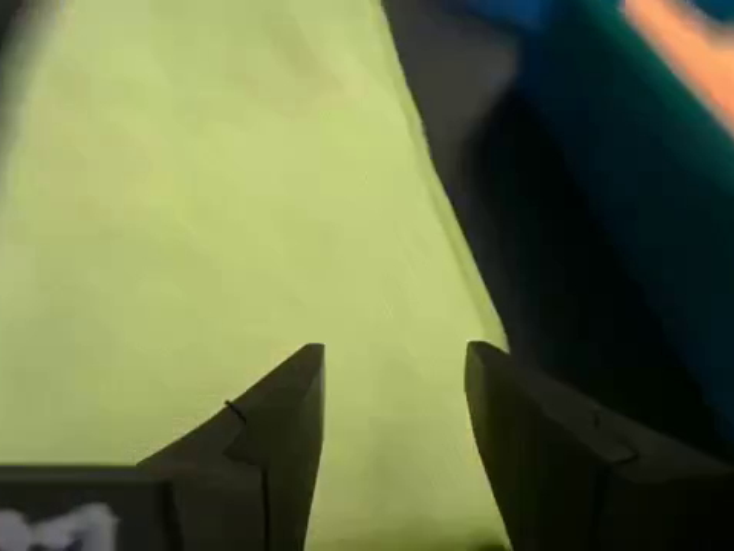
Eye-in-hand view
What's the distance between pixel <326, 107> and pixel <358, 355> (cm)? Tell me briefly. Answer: The actual distance between pixel <326, 107> and pixel <358, 355> is close to 11.6 centimeters.
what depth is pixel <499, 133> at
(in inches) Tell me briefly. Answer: Pixel <499, 133> sits 10.0 inches from the camera.
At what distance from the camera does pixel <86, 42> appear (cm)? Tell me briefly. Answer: The camera is separated from pixel <86, 42> by 18.8 centimeters.
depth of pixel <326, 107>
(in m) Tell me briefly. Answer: From where the picture was taken, pixel <326, 107> is about 0.216 meters away.
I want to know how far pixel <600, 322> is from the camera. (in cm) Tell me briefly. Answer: The depth of pixel <600, 322> is 20.0 centimeters.
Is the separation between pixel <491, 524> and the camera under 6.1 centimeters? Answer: No
